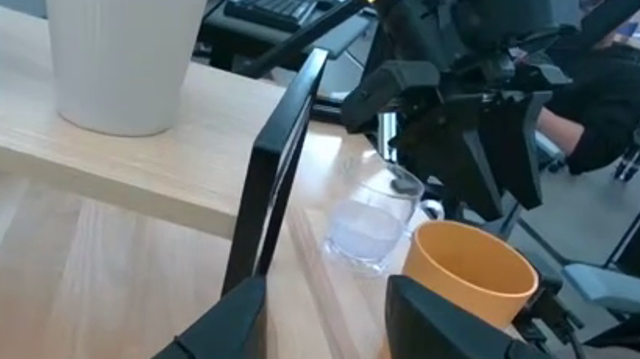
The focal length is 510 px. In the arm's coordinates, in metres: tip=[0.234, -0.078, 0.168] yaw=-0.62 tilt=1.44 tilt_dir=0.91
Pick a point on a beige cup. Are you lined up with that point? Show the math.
Beige cup: at (125, 22)
Going straight down, the gripper lands: below the picture
Offset right in the picture ≈ -0.083 m
Offset up in the picture ≈ 0.129 m
Picture right, in the arm's axes = (cos(yaw), sin(yaw)) = (cos(-0.62), sin(-0.62)) = (0.814, -0.581)
Picture up, in the arm's axes = (-sin(yaw), cos(yaw)) = (0.581, 0.814)
Move = offset right · picture right + offset up · picture up = -0.083 · (0.814, -0.581) + 0.129 · (0.581, 0.814) = (0.007, 0.153) m
New position = tip + move = (0.234, -0.078) + (0.007, 0.153) = (0.241, 0.075) m
Length of the move = √(0.007² + 0.153²) = 0.153 m
Lined up (within 0.02 m)? 0.153 ≥ 0.02, so no
